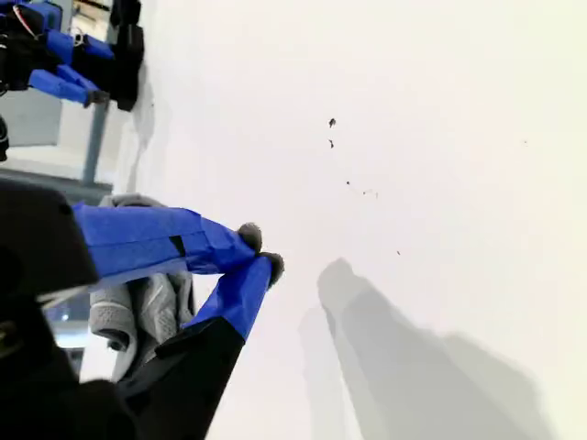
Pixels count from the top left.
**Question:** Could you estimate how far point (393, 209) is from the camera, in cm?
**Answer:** Somewhere near 13.0 centimeters.

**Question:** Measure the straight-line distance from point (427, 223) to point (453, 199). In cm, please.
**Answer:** 1.0 centimeters or so.

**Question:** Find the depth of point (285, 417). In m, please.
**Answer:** The depth is 0.165 meters.

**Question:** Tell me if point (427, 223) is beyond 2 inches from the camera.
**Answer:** Yes.

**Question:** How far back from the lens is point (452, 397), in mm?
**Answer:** Depth: 105 millimeters.

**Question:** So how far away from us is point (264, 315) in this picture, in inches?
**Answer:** The camera is 7.4 inches from point (264, 315).

